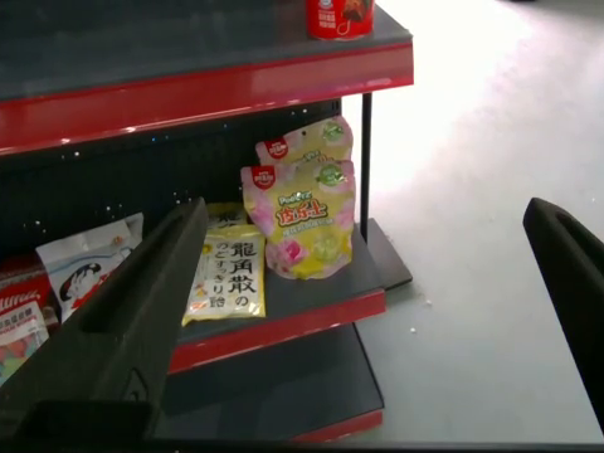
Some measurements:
Taking the point at x=302, y=371 as the reference, the point at x=537, y=296 is farther away by 23 centimetres.
Measured point to point, the point at x=422, y=403 and the point at x=74, y=25 are 108 centimetres apart.
From the lens, the point at x=306, y=76 is about 38 centimetres away.
Of the point at x=74, y=25 and the point at x=422, y=403, nearest the camera position is the point at x=74, y=25.
The point at x=327, y=237 sits 68 centimetres from the camera.
The distance from the camera to the point at x=497, y=413 is 105 centimetres.
